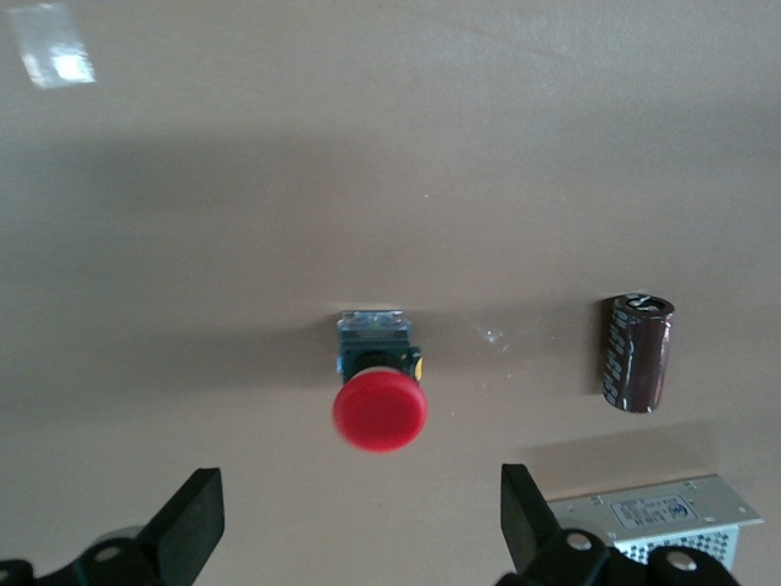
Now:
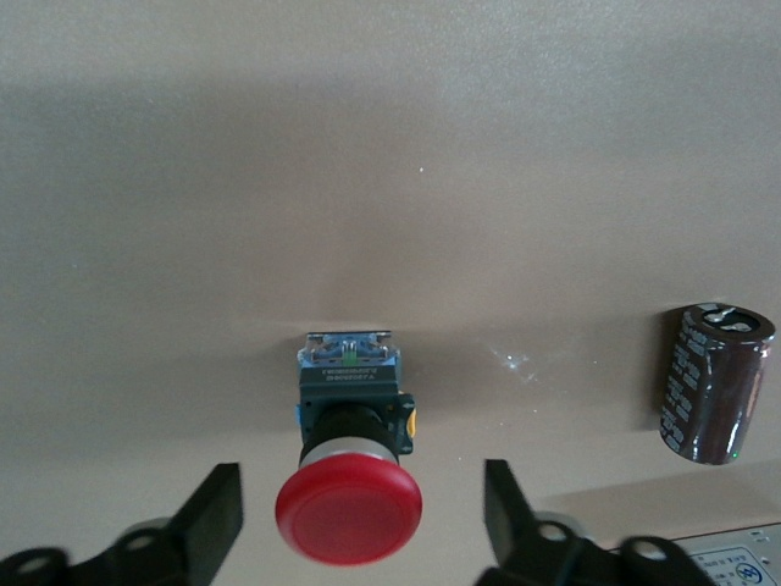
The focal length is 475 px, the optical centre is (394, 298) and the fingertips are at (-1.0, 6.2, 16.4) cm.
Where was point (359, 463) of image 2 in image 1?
[388, 376]
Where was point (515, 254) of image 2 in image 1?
[492, 255]
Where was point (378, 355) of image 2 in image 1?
[395, 324]
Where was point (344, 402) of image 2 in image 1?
[373, 351]
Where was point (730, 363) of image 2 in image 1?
[645, 333]
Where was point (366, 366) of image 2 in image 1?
[387, 330]
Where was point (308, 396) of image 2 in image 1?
[348, 347]
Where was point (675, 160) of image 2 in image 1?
[601, 191]
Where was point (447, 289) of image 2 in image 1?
[443, 280]
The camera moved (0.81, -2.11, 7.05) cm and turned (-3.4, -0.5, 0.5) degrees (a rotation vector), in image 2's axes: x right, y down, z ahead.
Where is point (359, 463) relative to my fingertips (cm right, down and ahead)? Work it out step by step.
Same point in image 1: (388, 376)
Lens distortion: small
Without the rotation = (388, 376) rotated by (3.4, 0.5, -0.5) degrees = (393, 347)
Disparity in y = 347 - 463 = -116 px
Pixels from centre = 347 - 298 = 49 px
Depth = (focal length * move down - pixels from centre * move ahead) / disparity = (475 * (-2.11) - 49 * 7.05) / (-116) = (-1002.25 - 345.45) / (-116) = -1347.7 / (-116) = 11.6 cm
Right of the camera = (x - centre x) * depth / focal length = (359 - 394) * 11.6 / 475 = -0.9 cm
Down from the camera = (y - centre y) * depth / focal length = (463 - 298) * 11.6 / 475 = 4.0 cm
Offset = (right, down, depth) - fingertips = (-0.9, 4.0, 11.6) - (-1.0, 6.2, 16.4) = (0.1, -2.2, -4.8) cm
Between the fingers? no
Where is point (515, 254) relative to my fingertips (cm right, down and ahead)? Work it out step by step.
Same point in image 1: (492, 255)
Lens distortion: small
Without the rotation = (492, 255) rotated by (3.4, 0.5, -0.5) degrees = (497, 225)
Disparity in y = 225 - 254 = -29 px
Pixels from centre = 225 - 298 = -73 px
Depth = (focal length * move down - pixels from centre * move ahead) / disparity = (475 * (-2.11) - (-73) * 7.05) / (-29) = (-1002.25 - (-514.65)) / (-29) = -487.6 / (-29) = 16.8 cm
Right of the camera = (x - centre x) * depth / focal length = (515 - 394) * 16.8 / 475 = 4.3 cm
Down from the camera = (y - centre y) * depth / focal length = (254 - 298) * 16.8 / 475 = -1.6 cm
Offset = (right, down, depth) - fingertips = (4.3, -1.6, 16.8) - (-1.0, 6.2, 16.4) = (5.3, -7.8, 0.4) cm
Between the fingers? no
